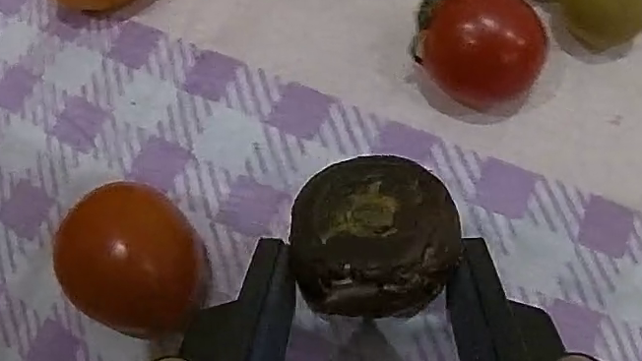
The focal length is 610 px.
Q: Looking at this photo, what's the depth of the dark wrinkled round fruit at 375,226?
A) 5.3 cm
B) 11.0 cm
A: B)
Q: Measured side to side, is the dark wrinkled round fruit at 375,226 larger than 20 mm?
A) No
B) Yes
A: B)
